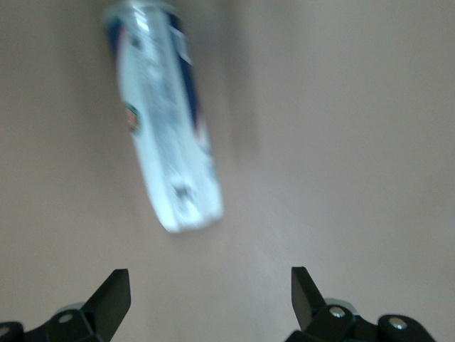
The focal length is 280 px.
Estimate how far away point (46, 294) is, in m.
0.35
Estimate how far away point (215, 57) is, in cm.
31.3
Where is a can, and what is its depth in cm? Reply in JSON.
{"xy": [166, 124], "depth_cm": 25.6}
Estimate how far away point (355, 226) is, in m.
0.34
